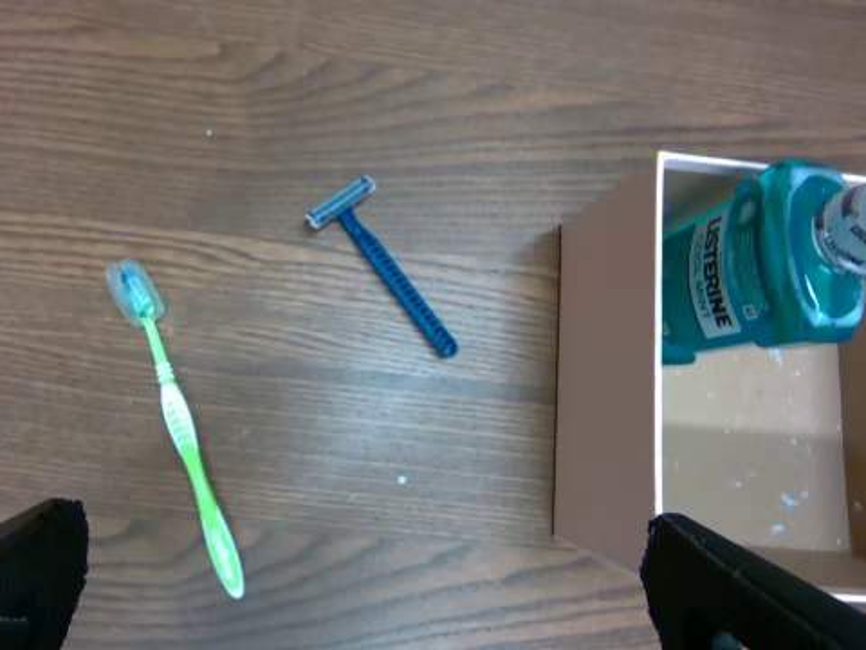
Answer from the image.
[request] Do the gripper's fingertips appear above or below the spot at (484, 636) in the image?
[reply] above
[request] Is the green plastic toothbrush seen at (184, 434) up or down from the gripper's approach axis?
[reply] down
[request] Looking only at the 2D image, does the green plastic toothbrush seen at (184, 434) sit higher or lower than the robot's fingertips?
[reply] higher
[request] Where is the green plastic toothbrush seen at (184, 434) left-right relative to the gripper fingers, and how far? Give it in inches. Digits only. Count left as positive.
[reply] 3.7
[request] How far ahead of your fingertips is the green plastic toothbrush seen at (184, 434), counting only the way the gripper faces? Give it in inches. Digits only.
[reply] 7.1
